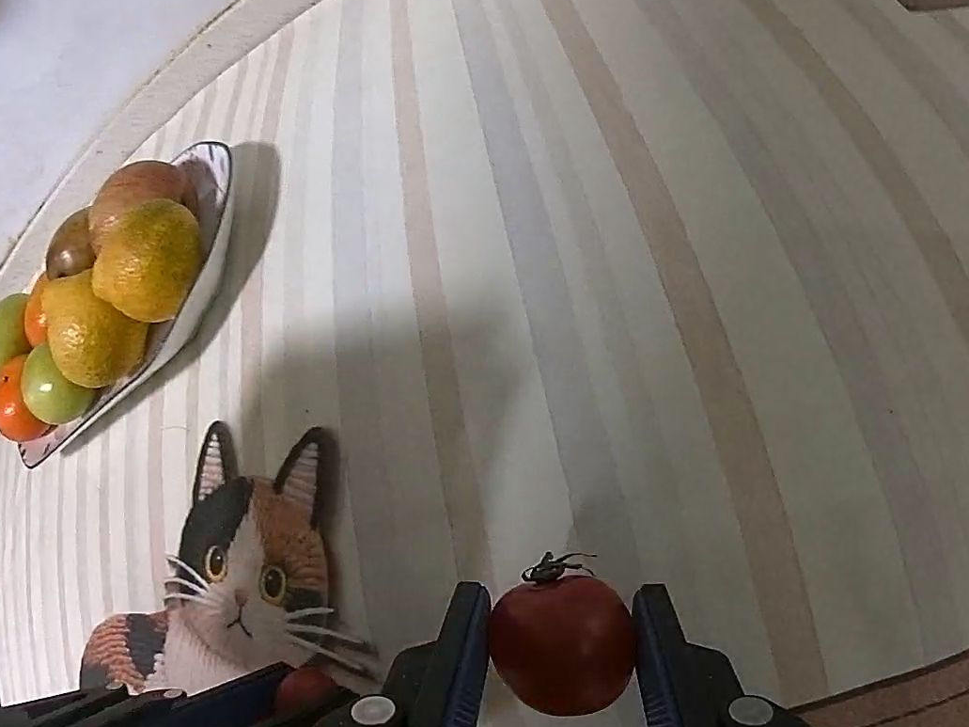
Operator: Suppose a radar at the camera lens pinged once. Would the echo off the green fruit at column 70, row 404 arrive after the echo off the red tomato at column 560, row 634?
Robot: Yes
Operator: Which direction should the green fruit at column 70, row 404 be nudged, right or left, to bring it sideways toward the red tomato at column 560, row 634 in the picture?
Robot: Right
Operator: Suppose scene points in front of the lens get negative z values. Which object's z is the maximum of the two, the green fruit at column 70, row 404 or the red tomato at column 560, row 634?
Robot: The red tomato
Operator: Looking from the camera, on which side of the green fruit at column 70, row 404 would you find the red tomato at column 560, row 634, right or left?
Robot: Right
